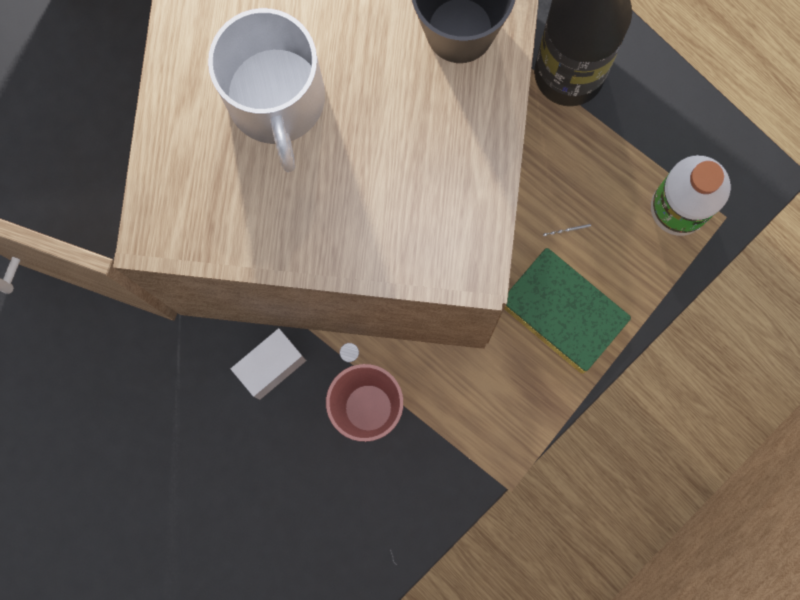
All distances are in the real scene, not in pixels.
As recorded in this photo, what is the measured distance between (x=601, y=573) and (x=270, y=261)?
3.727ft

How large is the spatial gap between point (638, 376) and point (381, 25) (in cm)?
110.3

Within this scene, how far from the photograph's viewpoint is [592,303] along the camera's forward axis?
1.372 meters

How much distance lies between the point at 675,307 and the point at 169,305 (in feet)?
1.700

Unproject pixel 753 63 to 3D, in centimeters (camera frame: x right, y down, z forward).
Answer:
(56.6, -37.9, 217.0)

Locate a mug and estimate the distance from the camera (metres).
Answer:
(268, 77), 1.123 metres

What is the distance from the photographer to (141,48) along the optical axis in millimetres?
1454

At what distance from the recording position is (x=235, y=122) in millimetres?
1103

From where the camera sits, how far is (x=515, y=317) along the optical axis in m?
1.397

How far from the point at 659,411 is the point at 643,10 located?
0.646 meters

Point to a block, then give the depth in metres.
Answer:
(268,364), 1.352 metres

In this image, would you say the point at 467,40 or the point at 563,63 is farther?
the point at 563,63

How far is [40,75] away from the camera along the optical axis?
4.763ft

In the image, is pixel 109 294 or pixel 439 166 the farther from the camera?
pixel 109 294

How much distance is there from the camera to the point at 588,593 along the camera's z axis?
206.1 centimetres

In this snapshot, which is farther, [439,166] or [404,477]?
[404,477]

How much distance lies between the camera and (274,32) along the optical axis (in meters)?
1.083

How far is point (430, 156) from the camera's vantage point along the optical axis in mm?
1116

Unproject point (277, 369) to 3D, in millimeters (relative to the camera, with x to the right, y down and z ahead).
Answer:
(-122, 69, 1352)
